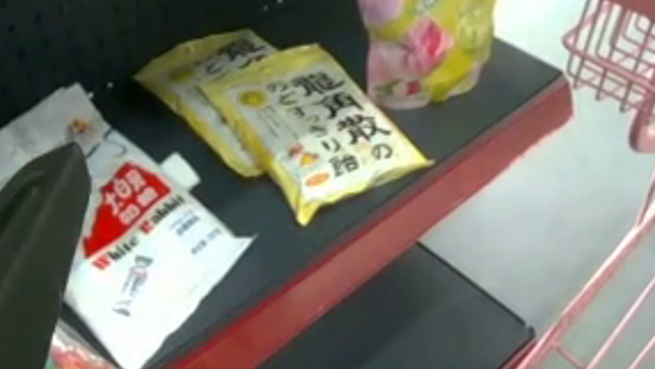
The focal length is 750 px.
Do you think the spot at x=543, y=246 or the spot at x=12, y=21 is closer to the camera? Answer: spot at x=12, y=21
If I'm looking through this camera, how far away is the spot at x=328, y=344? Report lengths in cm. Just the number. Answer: 91.4
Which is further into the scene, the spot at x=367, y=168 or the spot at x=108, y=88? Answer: spot at x=108, y=88
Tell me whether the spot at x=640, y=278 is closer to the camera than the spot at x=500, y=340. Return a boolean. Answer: false
